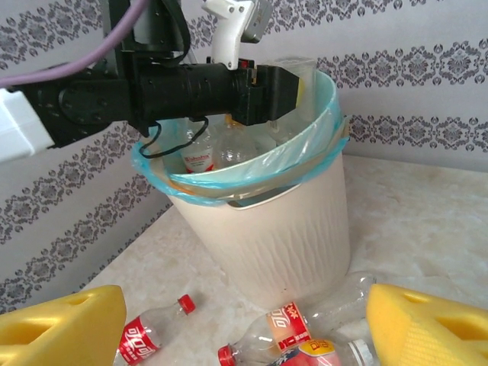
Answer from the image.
the red cap near 187,304 depth along approach from fingertips ... 29.6 cm
approach-axis distance from the gripper tips to the pink-labelled bottle near 151,331 ... 25.7 cm
the pink-labelled bottle near 151,331 lateral position vs fingertips ... left: 14.6 cm
Up/down to aim the fingers at the red cap near 187,304 (camera frame) ... down
Wrist image vertical direction from the tool axis for the pink-labelled bottle near 151,331 ... down
lateral gap from the jaws to the red cap near 187,304 ... left: 9.5 cm
